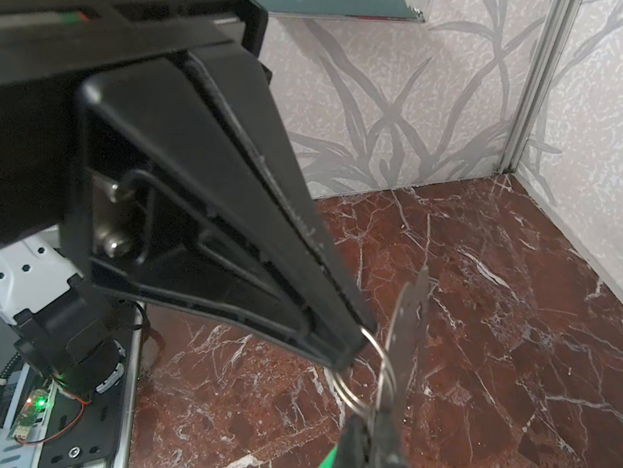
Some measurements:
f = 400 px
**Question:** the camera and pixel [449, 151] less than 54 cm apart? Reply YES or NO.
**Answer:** NO

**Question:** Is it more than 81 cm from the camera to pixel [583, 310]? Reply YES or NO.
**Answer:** NO

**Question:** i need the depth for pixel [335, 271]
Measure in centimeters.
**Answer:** 10 cm

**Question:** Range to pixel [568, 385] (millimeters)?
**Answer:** 508 mm

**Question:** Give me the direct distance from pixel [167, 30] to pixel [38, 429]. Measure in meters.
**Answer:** 0.53 m

